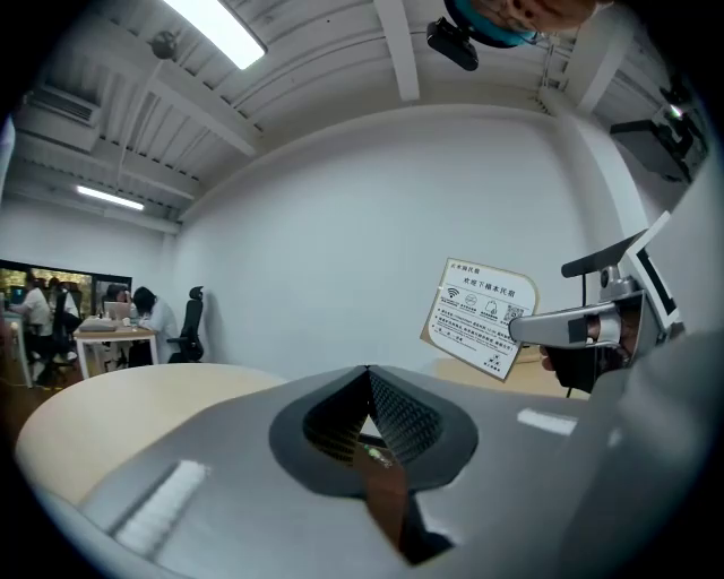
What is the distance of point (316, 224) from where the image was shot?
125.0cm

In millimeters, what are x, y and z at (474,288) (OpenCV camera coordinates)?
(133, 4, 183)

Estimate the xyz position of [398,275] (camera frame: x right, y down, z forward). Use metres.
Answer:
(0.223, -0.067, 1.046)

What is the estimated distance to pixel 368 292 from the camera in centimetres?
110.0

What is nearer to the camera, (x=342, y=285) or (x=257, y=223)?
(x=342, y=285)

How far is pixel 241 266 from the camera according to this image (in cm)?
151.3

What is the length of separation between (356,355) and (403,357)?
0.309 meters

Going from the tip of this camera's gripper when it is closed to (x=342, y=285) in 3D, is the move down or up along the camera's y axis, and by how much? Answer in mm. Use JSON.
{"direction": "up", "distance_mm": 57}

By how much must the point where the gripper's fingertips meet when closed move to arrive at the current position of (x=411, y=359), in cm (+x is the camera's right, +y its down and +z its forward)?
(29.2, 40.2, 88.1)

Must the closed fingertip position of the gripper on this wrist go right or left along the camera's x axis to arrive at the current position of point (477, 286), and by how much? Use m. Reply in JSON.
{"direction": "right", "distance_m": 0.129}

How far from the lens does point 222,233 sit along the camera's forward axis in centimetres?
168.5

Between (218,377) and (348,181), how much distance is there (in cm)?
146.0

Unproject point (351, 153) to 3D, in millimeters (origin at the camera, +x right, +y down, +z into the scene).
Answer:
(-96, -1094, 1192)

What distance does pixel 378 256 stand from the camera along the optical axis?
3.581ft

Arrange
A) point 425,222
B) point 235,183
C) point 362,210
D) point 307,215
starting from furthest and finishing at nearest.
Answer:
point 235,183, point 307,215, point 362,210, point 425,222

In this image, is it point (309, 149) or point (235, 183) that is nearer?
point (309, 149)

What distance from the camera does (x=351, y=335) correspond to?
1122 mm

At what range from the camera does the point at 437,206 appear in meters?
0.988

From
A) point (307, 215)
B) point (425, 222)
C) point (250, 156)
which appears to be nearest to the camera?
point (425, 222)

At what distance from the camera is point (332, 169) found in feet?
4.062

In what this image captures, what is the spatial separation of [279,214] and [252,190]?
2.105ft

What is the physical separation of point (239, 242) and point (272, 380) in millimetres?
1560

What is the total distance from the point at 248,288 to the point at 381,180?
1.510 m

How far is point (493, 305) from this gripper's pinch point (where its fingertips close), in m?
0.153

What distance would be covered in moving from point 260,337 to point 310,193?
1341 mm

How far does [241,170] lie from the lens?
4.965 feet
